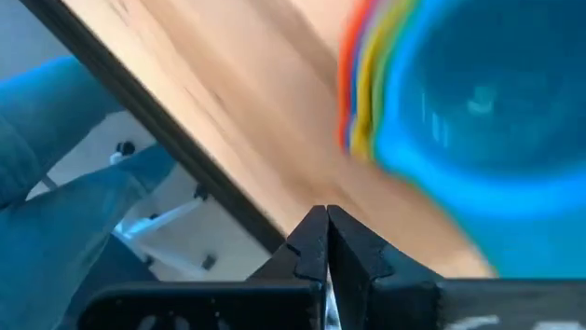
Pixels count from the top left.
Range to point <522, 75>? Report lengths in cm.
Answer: 12.4 centimeters
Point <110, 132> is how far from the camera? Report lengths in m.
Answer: 1.356 meters
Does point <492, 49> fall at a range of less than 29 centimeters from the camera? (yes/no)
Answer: Yes
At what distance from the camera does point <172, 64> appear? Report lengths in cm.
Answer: 16.9 centimeters
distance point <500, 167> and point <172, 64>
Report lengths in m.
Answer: 0.176 meters
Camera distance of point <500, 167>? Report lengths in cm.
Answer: 13.8 centimeters
